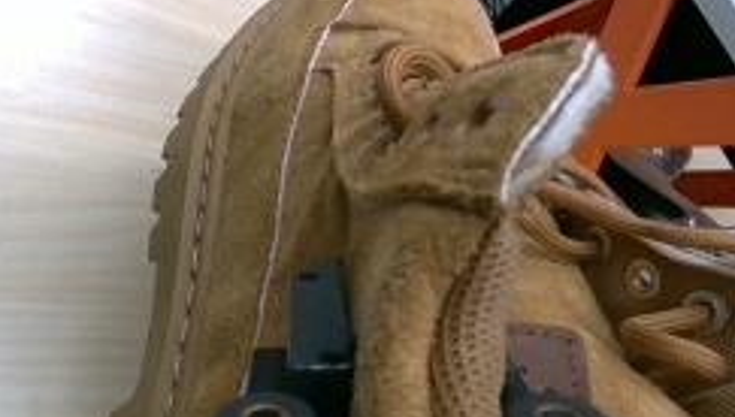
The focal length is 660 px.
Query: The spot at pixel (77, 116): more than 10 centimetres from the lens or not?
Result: yes
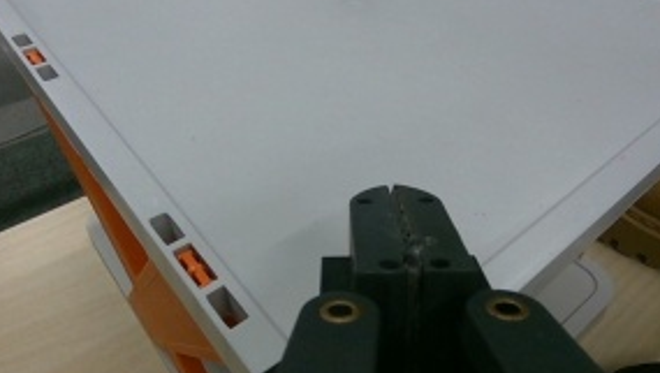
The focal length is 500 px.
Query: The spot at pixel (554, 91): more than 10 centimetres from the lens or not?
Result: yes
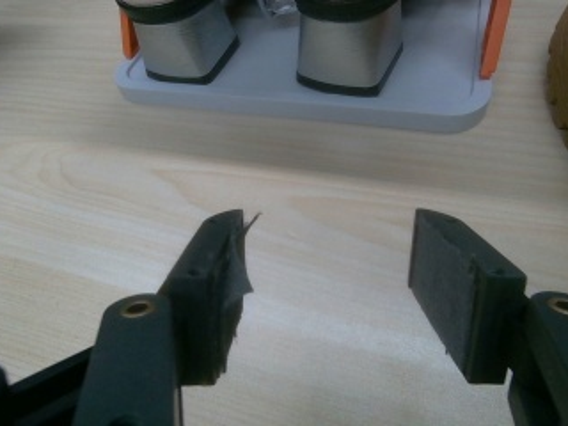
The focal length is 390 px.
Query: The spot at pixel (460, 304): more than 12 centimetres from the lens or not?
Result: no
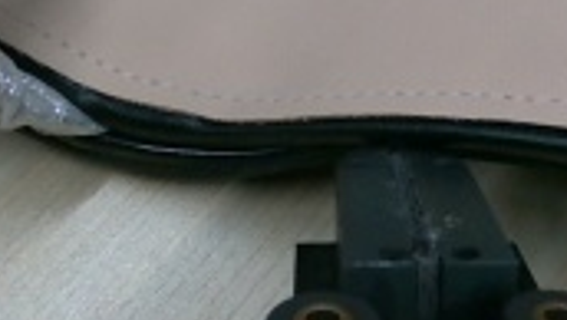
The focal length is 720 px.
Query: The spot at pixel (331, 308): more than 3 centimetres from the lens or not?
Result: yes
